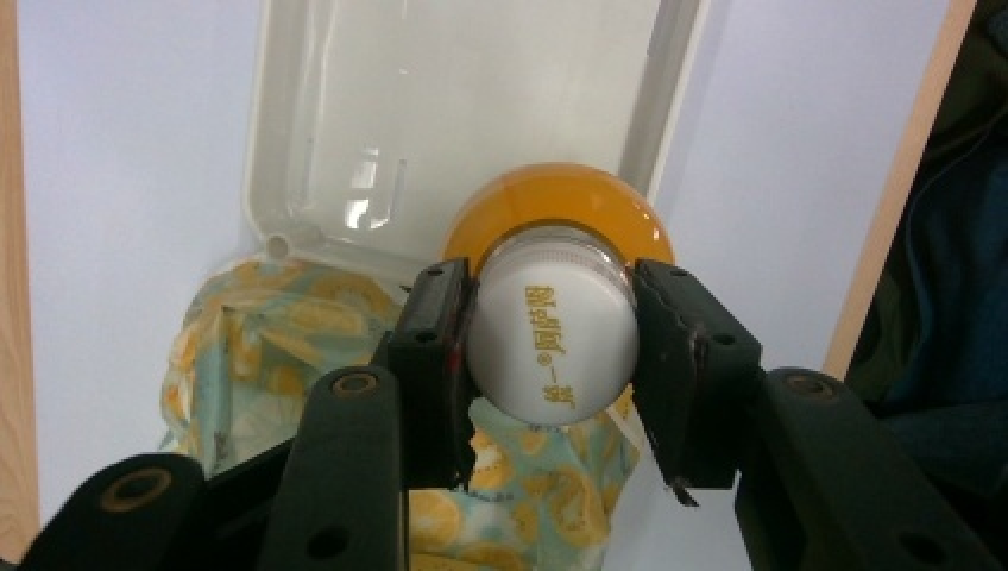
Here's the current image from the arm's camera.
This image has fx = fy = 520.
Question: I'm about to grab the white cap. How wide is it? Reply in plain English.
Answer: Close to 0.030 meters.

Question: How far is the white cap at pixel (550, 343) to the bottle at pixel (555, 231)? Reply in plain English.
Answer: That's roughly 0.029 meters.

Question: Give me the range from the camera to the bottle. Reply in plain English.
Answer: About 0.111 meters.

